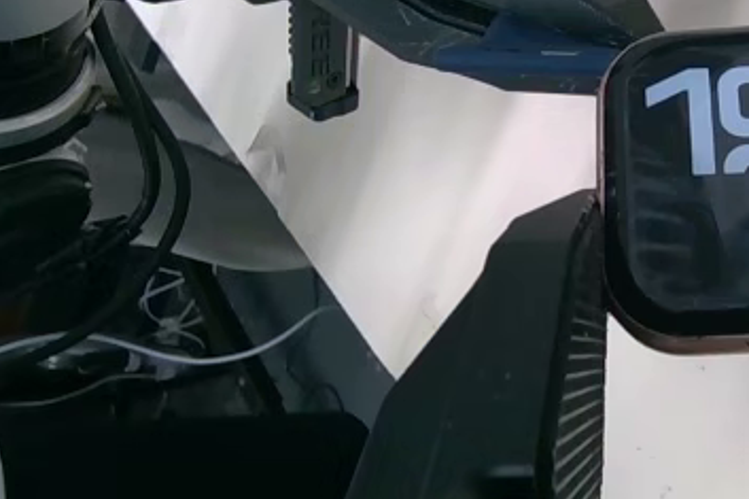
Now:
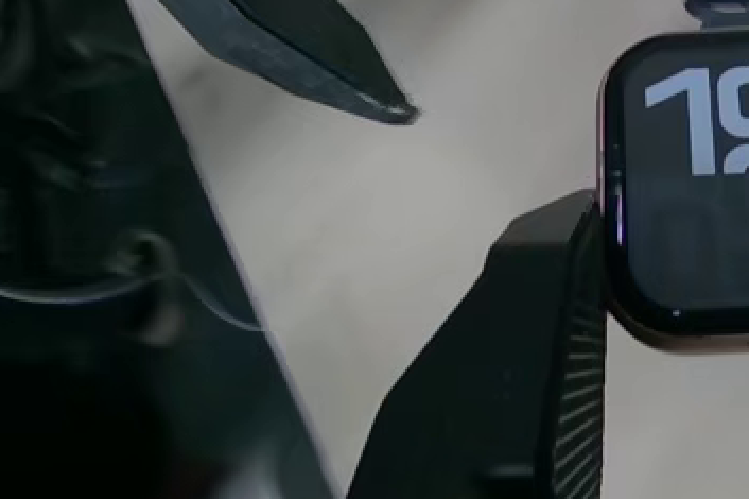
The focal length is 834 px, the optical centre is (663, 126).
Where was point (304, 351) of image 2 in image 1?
hidden
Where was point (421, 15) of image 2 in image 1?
hidden
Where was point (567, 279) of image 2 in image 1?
on the gripper
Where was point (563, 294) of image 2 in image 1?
on the gripper
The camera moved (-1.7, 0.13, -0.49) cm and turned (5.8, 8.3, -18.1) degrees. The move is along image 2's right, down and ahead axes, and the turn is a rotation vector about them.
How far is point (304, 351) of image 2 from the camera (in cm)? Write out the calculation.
Match in image 1: hidden, so can't triangulate
Depth by eye ≈ 23.7 cm
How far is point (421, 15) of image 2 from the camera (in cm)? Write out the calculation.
Match in image 1: hidden, so can't triangulate
Depth by eye ≈ 27.1 cm
